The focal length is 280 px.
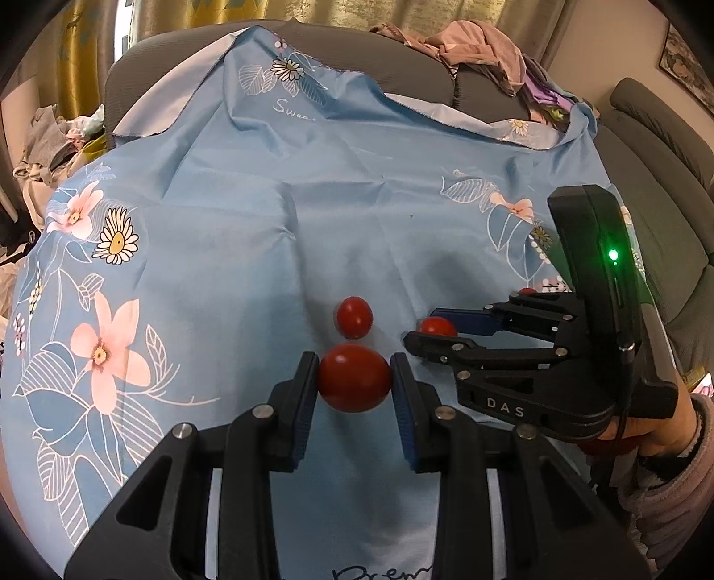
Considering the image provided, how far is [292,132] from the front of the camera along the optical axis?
0.34 meters

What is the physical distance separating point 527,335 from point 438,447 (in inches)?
5.39

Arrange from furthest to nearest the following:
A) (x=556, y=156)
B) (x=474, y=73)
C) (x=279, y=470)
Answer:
(x=556, y=156), (x=474, y=73), (x=279, y=470)

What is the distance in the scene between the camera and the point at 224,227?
0.632 ft

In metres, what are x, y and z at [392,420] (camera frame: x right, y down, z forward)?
(0.022, 0.082, 0.160)

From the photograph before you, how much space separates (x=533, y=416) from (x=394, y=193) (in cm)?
25.4

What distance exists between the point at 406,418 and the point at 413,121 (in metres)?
0.59

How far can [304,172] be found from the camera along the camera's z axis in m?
0.25

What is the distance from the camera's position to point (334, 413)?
0.15m

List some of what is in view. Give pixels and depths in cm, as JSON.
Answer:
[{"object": "small red tomato", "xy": [354, 377], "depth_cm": 10.4}, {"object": "light blue flowered cloth", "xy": [276, 232], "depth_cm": 19.2}]

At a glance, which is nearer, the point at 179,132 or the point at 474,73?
the point at 179,132

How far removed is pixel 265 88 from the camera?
358mm

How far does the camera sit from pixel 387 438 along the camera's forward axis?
0.15m

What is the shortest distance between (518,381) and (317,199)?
0.744ft

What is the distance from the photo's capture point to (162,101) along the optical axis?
0.29 meters

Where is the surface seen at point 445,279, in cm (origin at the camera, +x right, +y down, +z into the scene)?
(8.2, -1.2, 24.8)

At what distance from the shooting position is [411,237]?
0.27 m

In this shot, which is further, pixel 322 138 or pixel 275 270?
pixel 322 138
